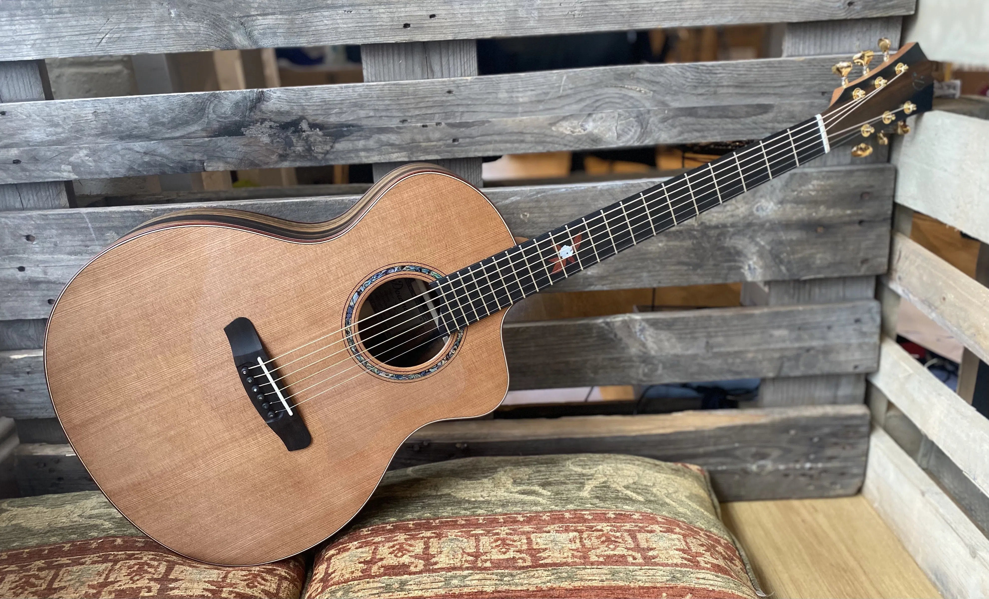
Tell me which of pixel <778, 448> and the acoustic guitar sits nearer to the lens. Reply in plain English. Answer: The closer one is the acoustic guitar.
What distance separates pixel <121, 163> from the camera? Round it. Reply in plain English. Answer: Approximately 121 centimeters.
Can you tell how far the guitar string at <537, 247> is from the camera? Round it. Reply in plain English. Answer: It's 109 centimeters away.
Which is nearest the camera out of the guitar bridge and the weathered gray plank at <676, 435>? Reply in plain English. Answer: The guitar bridge is nearer.
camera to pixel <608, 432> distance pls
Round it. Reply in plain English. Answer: Looks like 134 centimeters.
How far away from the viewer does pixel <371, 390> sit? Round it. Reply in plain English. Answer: Maybe 110 centimeters.
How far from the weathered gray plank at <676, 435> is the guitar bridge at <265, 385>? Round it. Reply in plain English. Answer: Approximately 57 centimeters.
